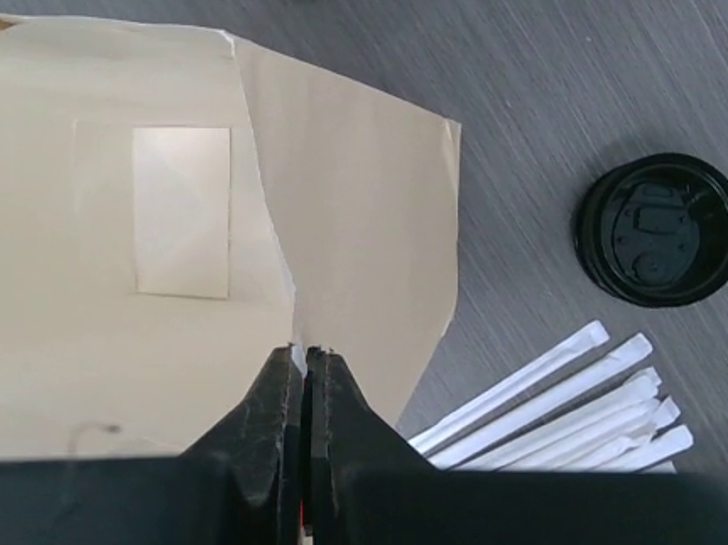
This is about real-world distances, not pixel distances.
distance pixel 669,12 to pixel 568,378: 242 millimetres
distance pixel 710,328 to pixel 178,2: 407 millimetres
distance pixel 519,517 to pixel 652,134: 452 millimetres
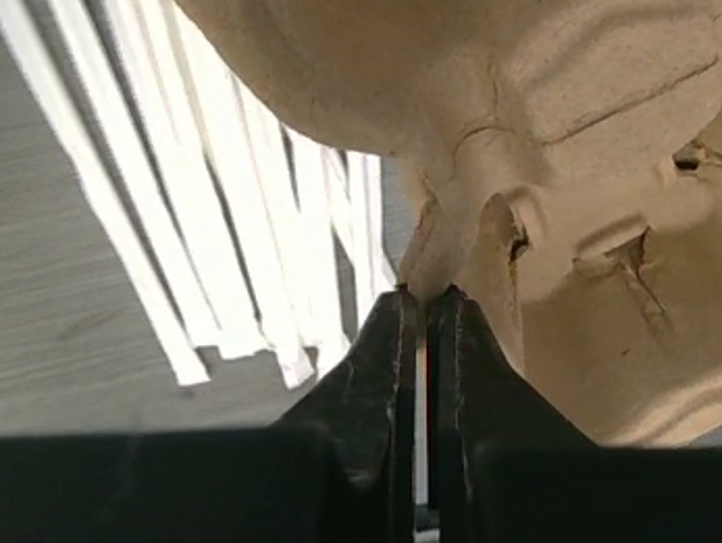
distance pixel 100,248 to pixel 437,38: 254 millimetres
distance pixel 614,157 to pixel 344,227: 205 millimetres
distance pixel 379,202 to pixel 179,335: 112 millimetres
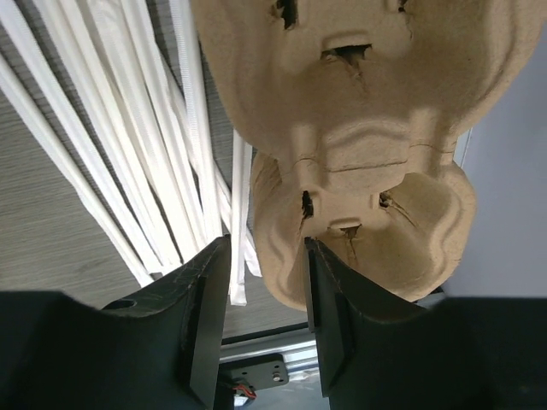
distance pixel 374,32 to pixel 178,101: 116 millimetres
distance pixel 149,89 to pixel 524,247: 290 millimetres
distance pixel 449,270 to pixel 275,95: 131 millimetres
